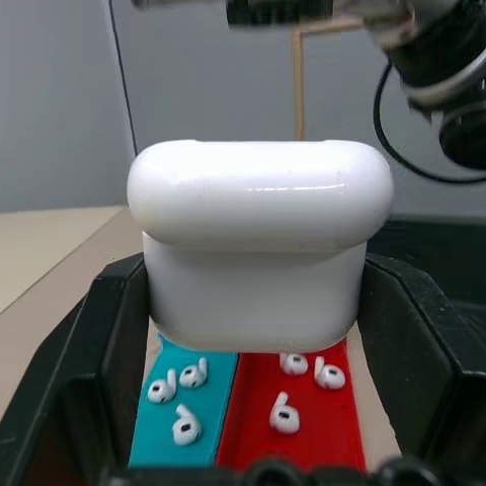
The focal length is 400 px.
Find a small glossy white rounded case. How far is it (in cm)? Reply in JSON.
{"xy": [257, 228], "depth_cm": 7.2}
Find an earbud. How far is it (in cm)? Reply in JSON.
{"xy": [285, 417], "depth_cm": 23.4}
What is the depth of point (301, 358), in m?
0.28
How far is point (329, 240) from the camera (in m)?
0.07
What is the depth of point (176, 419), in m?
0.25
